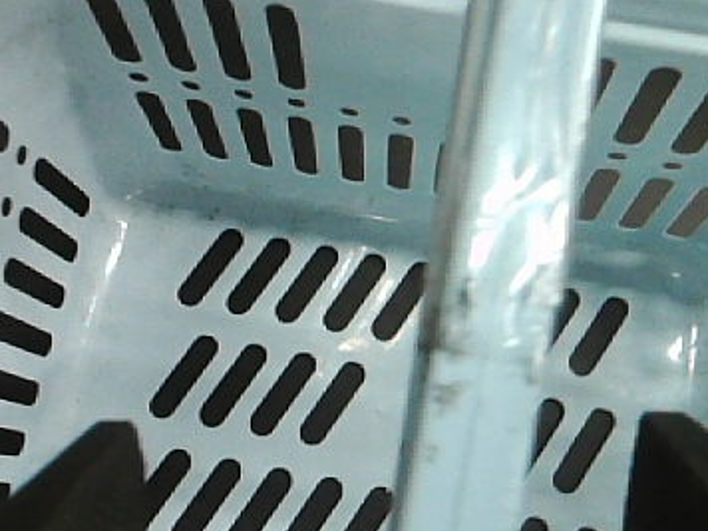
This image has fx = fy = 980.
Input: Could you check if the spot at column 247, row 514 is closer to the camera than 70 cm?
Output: Yes.
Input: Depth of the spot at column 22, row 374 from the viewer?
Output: 32.5 cm.
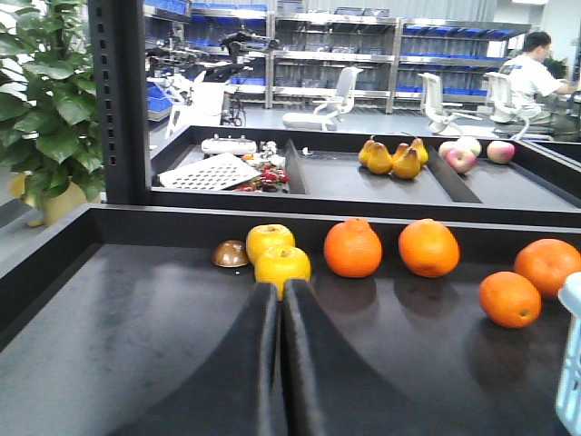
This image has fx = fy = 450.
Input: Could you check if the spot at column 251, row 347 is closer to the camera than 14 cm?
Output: Yes.
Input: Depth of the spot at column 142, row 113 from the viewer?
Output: 82.6 cm.
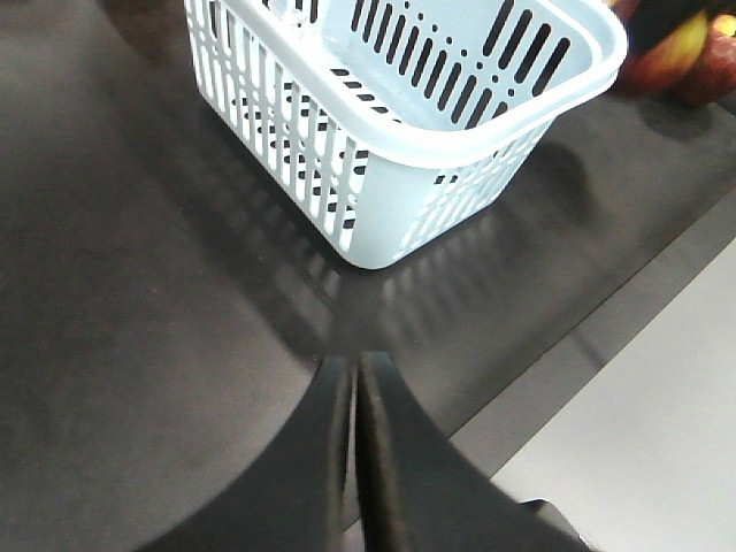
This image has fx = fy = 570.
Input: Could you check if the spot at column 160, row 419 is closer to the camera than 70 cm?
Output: Yes.
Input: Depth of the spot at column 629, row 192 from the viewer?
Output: 48.4 cm.
